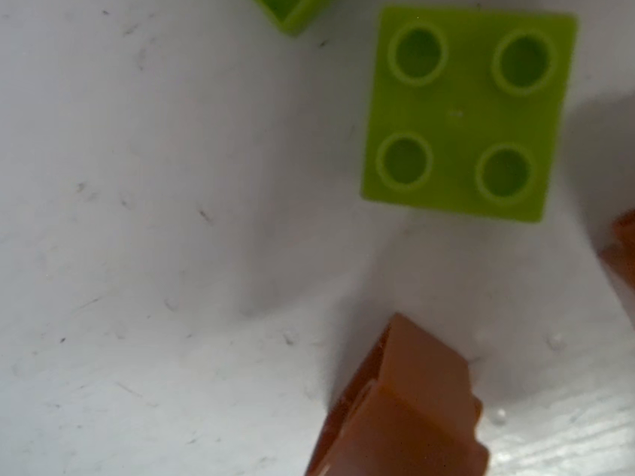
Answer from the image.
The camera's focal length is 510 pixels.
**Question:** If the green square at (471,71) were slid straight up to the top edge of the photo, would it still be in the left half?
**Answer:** no

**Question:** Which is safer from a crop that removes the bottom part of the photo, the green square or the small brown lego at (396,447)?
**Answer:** the green square

